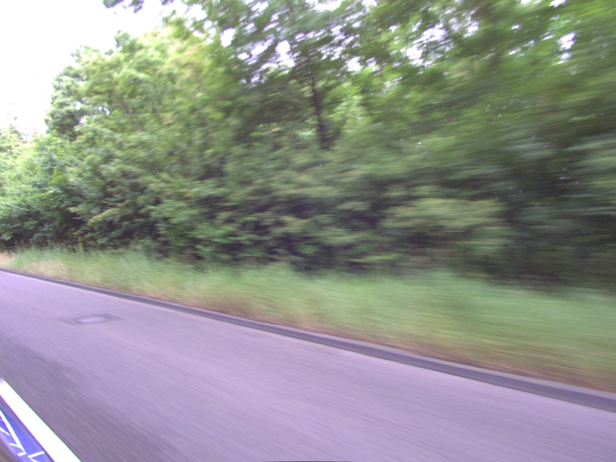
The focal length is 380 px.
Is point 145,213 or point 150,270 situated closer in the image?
point 150,270

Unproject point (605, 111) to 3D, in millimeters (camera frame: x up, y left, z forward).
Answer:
(1729, -4426, 5681)

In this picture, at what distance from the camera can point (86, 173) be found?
15231 mm

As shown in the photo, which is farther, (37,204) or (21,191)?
(21,191)

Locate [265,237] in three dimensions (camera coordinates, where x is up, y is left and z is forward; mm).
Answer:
(-154, 1016, 9217)

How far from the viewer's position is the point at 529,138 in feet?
19.0

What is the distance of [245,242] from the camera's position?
8.84m

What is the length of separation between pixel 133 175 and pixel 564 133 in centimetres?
1295

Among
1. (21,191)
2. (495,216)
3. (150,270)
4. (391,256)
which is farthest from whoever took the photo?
(21,191)

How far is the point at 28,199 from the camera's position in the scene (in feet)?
63.1

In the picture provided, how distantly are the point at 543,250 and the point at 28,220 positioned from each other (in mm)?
23251

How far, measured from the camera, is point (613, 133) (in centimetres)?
499

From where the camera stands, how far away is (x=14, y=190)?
20.0 meters

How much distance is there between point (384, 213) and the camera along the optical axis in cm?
767

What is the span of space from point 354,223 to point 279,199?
2.02 meters

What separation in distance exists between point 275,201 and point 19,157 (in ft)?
73.8

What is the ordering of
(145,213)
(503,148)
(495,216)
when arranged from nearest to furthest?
(495,216)
(503,148)
(145,213)

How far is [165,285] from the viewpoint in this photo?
8.89 metres

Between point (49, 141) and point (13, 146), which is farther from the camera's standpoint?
point (13, 146)

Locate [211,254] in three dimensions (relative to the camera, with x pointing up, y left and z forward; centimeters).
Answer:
(-58, 245, 978)

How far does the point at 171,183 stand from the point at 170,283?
3720 millimetres

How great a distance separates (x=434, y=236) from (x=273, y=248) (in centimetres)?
389

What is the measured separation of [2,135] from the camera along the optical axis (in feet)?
96.8
